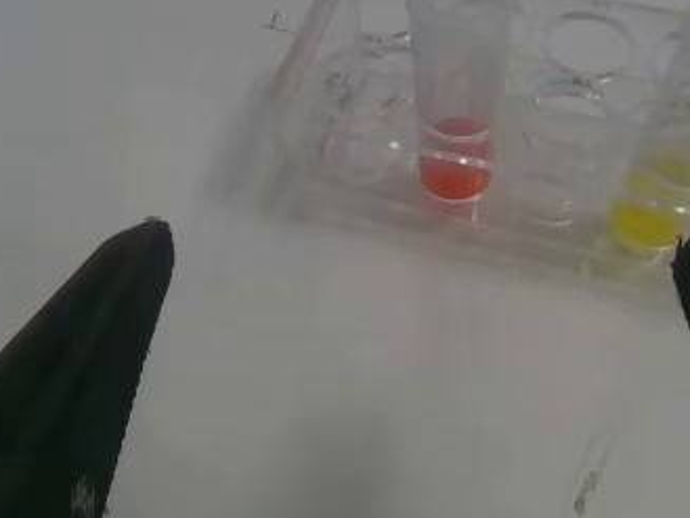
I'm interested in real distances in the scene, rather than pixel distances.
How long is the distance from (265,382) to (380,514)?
0.216 feet

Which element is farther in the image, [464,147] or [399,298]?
[399,298]

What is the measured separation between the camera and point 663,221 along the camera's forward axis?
0.747 feet

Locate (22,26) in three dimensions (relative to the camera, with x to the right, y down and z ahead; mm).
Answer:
(-169, -122, 365)

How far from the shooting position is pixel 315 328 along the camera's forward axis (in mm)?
271

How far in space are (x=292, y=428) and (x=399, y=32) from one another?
20.0cm

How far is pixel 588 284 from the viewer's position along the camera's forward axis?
26.7 cm

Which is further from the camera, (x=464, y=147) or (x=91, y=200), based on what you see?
(x=91, y=200)

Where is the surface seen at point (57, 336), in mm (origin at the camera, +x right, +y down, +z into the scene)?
(-38, 10, 91)

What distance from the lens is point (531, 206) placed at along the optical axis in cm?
27.4

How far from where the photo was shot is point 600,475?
0.768 ft

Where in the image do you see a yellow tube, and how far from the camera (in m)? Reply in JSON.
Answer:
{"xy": [686, 137], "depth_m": 0.204}

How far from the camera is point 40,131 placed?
1.087 feet

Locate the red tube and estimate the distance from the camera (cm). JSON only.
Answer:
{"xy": [454, 97], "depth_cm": 24.7}

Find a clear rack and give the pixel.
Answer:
(581, 212)

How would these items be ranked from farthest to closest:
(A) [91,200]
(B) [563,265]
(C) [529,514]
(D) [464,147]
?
(A) [91,200] → (B) [563,265] → (D) [464,147] → (C) [529,514]

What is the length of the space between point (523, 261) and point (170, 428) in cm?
15.3

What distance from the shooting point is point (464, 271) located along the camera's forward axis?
0.276 meters

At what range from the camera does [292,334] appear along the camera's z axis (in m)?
0.271

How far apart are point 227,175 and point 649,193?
0.578 feet
